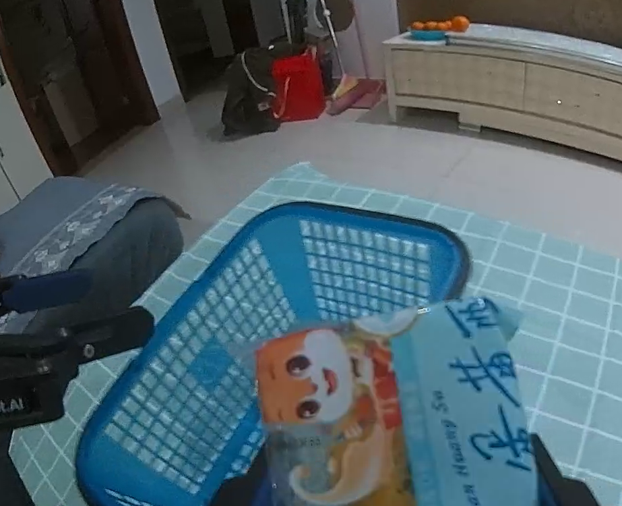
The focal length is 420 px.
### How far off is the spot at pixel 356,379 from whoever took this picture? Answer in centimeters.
Roughly 10.0 centimeters

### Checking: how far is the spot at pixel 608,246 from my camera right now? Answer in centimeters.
Roughly 92.6 centimeters

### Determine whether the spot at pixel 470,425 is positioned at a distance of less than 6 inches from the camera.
Yes

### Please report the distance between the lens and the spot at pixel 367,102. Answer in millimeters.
Roughly 1914 millimeters

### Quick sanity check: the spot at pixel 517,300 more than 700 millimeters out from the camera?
No

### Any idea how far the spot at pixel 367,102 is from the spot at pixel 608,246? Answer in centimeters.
Roughly 132.8 centimeters

